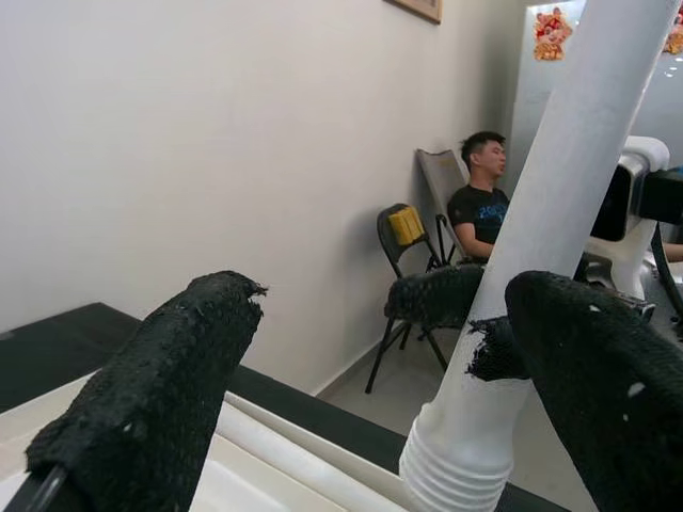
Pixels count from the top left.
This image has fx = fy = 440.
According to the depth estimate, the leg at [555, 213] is 17.0 cm from the camera.
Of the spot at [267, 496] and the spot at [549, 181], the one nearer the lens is the spot at [549, 181].
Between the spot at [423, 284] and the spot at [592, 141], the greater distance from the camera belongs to the spot at [423, 284].
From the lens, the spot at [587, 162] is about 16.3 cm away.
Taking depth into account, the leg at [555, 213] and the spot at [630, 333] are 11.1 cm apart.
